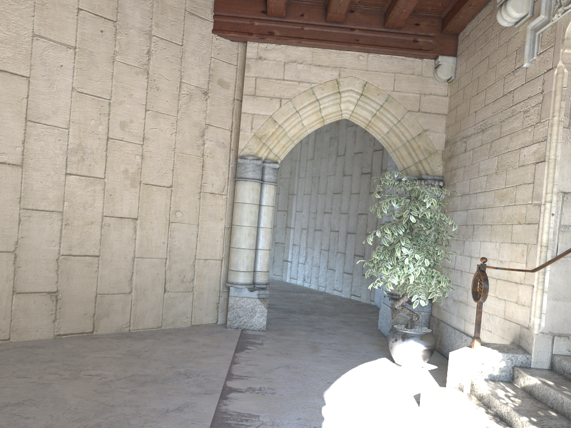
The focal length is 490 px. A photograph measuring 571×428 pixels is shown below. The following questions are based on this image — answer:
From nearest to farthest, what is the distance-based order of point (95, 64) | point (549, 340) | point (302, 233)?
point (549, 340) → point (95, 64) → point (302, 233)

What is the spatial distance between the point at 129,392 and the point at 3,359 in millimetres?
1082

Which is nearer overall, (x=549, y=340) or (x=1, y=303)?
(x=549, y=340)

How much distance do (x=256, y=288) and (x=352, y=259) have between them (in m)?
3.40

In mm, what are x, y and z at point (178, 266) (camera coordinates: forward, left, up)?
(4824, 1048, -290)

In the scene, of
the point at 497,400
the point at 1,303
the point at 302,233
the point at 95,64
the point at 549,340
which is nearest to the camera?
the point at 497,400

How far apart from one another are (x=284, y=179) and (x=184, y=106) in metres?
5.57

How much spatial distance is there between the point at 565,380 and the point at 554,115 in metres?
1.64

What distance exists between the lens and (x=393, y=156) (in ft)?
17.5

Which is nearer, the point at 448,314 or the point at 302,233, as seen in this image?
the point at 448,314

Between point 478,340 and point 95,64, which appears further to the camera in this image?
point 95,64

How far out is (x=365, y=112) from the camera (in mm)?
5246

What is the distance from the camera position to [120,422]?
8.29 ft

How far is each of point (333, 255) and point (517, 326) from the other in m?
5.42

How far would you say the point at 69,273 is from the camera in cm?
412

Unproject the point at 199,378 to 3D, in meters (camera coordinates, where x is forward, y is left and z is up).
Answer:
(3.34, 0.58, -0.96)

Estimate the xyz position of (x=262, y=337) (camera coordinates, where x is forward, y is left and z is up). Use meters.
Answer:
(4.76, 0.22, -0.97)

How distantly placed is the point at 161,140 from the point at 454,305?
3.10 meters

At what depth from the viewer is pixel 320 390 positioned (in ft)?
10.8

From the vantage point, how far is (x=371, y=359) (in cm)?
425

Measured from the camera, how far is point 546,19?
3.30 meters

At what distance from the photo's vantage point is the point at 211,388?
315cm

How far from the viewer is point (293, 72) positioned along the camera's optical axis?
5063 mm
